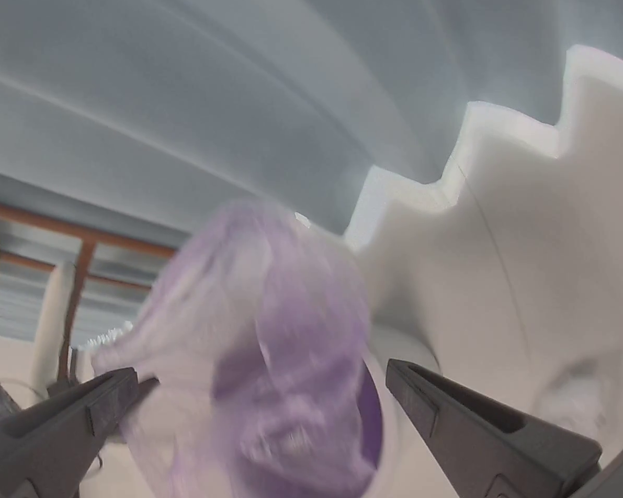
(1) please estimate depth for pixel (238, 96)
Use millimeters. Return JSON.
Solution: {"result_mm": 273}
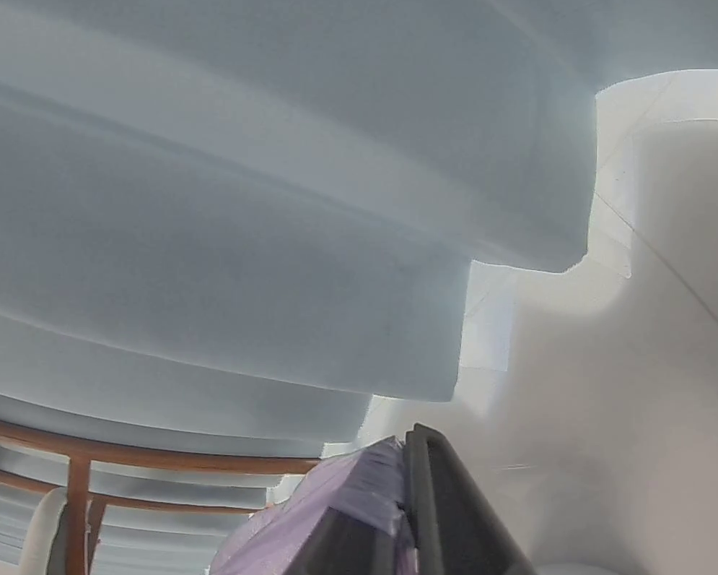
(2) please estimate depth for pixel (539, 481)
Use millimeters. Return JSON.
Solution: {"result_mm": 275}
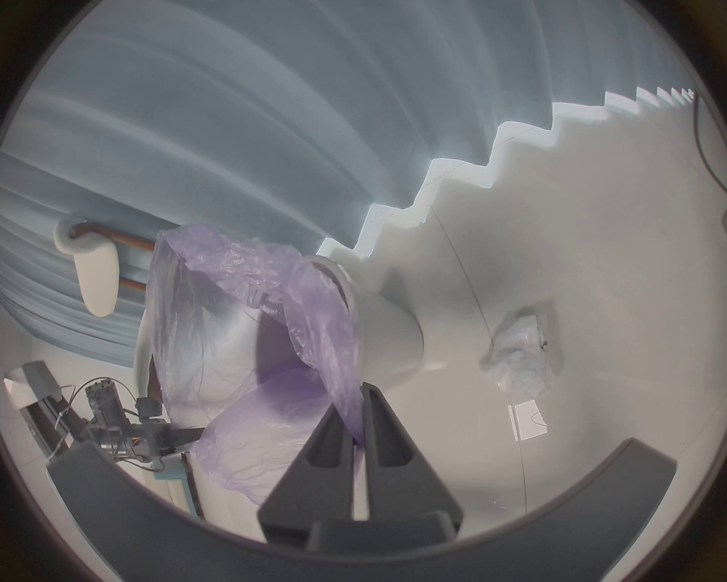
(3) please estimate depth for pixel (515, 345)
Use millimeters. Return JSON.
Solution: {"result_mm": 243}
